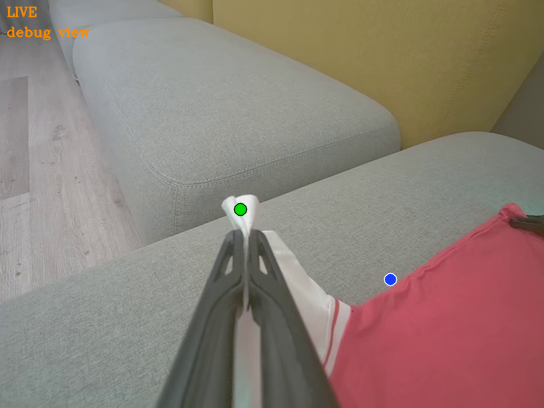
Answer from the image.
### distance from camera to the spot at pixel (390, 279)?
About 24.7 cm

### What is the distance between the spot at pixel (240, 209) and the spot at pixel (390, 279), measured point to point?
About 18.5 cm

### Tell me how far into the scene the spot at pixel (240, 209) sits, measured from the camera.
About 11.8 cm

